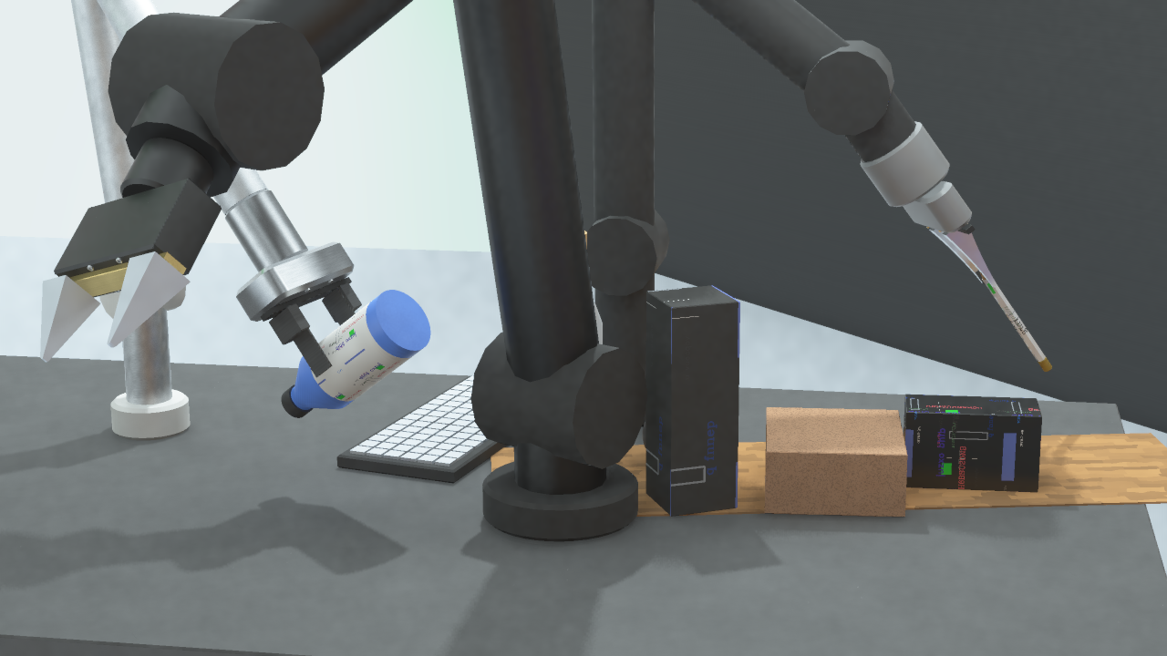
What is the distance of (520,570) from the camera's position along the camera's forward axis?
170.6 cm

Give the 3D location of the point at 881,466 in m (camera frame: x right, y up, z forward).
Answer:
(0.273, -0.127, 1.809)

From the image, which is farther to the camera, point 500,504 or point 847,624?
point 500,504

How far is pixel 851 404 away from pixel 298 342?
65.7 cm

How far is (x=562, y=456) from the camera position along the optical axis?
1767 millimetres

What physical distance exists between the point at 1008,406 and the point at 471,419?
553 millimetres

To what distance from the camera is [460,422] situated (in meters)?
2.06

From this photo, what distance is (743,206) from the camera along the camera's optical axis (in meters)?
6.00

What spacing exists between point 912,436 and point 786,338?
3.78 meters

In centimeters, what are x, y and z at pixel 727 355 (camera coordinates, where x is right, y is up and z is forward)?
(13.1, -2.5, 180.3)

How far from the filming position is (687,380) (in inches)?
70.73

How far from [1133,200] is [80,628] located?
365.5 centimetres

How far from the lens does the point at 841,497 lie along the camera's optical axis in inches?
71.69

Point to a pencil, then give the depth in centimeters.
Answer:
[1018, 325], 203.7 centimeters

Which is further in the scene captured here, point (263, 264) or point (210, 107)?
point (263, 264)

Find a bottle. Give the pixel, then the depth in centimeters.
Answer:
(361, 353), 179.7 centimeters

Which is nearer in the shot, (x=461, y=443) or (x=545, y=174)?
(x=545, y=174)

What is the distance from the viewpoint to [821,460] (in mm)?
1813

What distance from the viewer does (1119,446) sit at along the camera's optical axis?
6.605 feet
